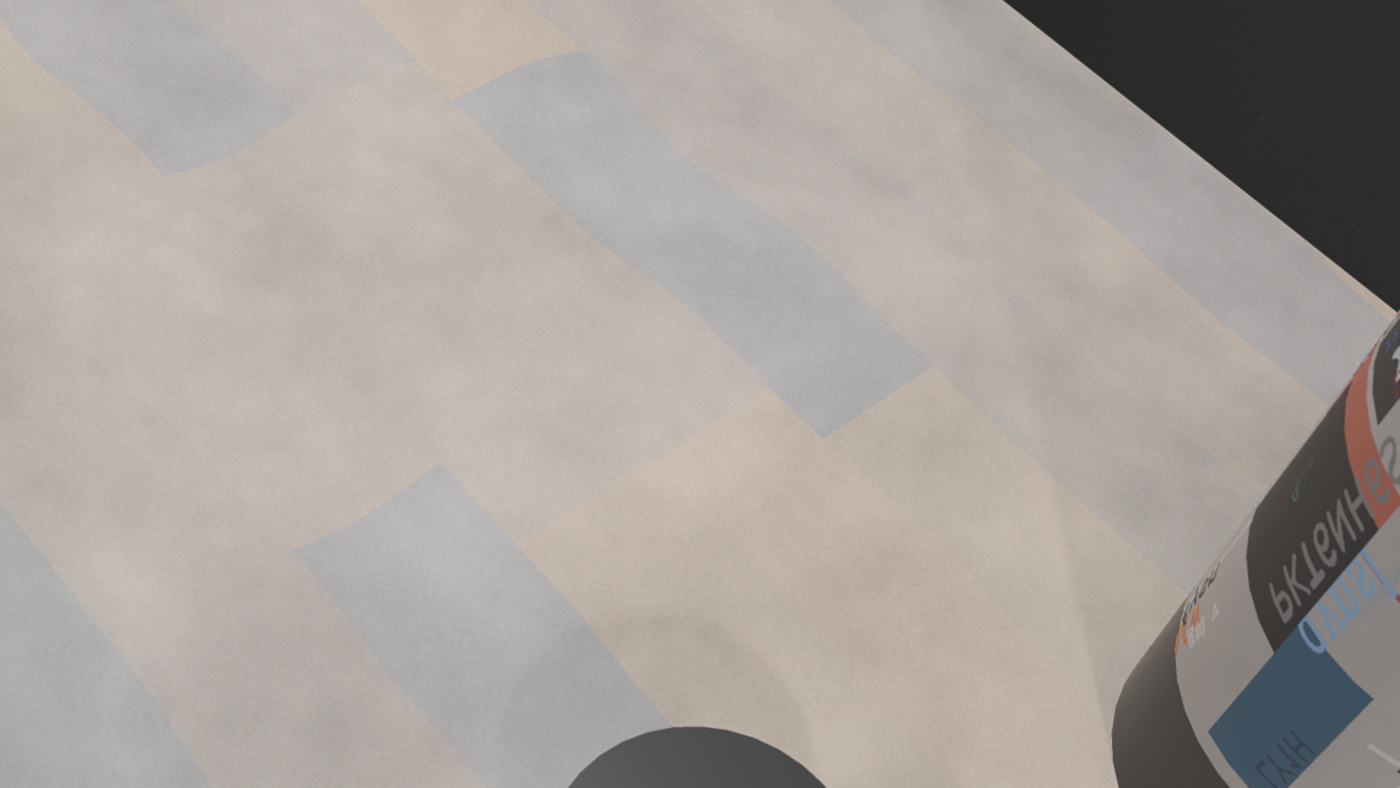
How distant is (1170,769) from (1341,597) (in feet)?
0.262

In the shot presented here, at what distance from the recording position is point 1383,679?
35.6cm

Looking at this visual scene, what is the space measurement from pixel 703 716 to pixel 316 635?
0.295ft

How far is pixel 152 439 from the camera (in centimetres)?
45.3

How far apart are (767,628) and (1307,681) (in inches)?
5.17

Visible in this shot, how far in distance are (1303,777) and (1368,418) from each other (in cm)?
8.2

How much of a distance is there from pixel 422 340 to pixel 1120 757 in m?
0.201

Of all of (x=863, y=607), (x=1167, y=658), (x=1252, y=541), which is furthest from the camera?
(x=863, y=607)

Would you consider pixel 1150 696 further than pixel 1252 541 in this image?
Yes

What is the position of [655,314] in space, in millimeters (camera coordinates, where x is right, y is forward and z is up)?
(-12, 507, 21)

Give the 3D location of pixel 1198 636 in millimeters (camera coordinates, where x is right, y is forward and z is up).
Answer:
(108, 411, -53)

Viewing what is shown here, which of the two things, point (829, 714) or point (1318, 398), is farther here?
point (1318, 398)

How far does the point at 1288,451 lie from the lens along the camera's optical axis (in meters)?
0.520

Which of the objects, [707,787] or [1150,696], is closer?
[707,787]

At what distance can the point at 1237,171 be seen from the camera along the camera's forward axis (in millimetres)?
1589

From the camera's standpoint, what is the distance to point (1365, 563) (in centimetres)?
35.0

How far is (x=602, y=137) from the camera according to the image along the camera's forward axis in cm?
54.4

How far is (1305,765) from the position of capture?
38.2 cm

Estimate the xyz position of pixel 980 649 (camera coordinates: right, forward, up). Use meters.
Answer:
(0.068, 0.461, -0.062)

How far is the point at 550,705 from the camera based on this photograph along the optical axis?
43.0cm

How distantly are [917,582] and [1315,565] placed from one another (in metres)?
0.125

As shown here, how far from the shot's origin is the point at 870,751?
438 mm

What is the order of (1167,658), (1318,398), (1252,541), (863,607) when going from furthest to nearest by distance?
(1318,398) → (863,607) → (1167,658) → (1252,541)
